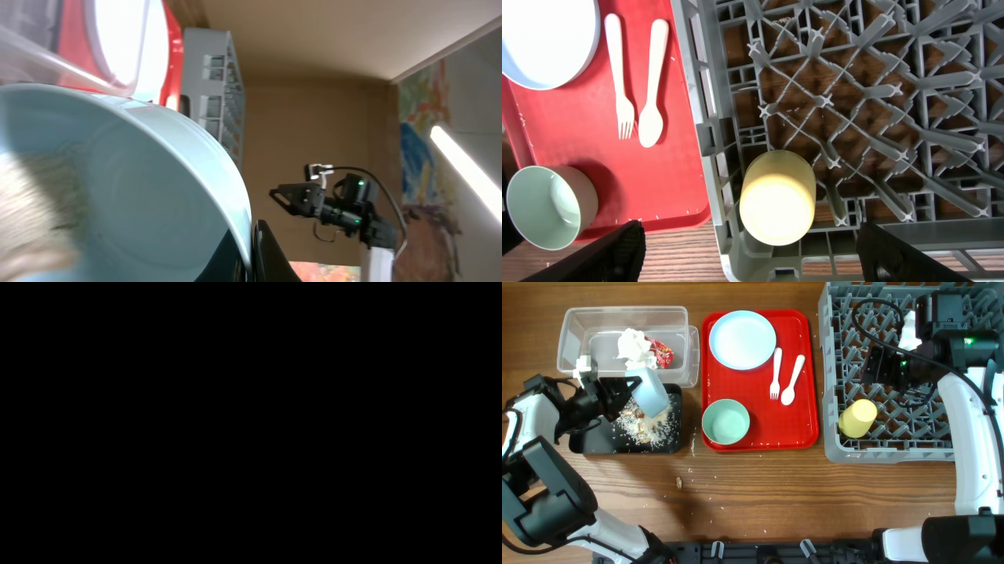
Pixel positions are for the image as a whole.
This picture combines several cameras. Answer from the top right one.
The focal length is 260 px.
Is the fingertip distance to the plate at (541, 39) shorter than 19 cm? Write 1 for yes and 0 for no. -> 0
